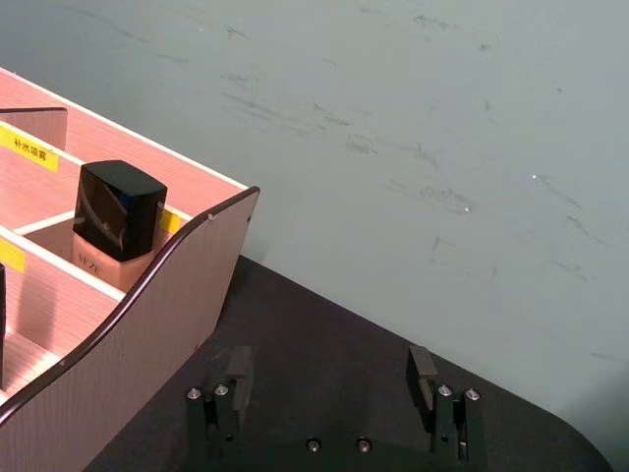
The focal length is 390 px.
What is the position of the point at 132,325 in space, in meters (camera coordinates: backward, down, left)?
(-0.184, 0.043, 0.086)

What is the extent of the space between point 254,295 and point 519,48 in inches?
12.39

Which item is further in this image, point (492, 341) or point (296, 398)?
point (492, 341)

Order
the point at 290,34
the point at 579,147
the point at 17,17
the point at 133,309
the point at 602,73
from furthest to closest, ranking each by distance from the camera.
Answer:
the point at 17,17 > the point at 290,34 > the point at 579,147 > the point at 602,73 > the point at 133,309

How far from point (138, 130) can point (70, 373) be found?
35.8 centimetres

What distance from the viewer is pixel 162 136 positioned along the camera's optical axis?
1.435ft

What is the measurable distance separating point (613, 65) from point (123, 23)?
456mm

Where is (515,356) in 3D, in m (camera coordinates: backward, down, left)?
(-0.400, 0.125, -0.212)

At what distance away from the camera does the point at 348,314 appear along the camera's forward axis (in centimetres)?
40.0

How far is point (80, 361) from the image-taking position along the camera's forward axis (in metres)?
0.15

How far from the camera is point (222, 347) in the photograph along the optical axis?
1.037 ft

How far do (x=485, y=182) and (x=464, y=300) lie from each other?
4.84 inches

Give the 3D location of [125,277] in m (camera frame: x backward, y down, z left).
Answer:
(-0.209, 0.023, 0.101)

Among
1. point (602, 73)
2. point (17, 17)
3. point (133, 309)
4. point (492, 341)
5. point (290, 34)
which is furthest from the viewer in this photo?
point (17, 17)

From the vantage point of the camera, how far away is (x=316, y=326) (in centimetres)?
37.2

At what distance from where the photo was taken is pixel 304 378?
0.32m

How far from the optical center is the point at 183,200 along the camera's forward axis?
0.28 meters

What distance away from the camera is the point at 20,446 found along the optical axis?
14.5 centimetres

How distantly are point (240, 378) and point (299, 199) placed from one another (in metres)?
0.28

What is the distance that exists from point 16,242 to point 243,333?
18.9 centimetres

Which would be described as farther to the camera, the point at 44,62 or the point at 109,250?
the point at 44,62

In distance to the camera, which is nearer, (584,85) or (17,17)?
(584,85)

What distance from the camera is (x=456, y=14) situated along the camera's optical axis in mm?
315
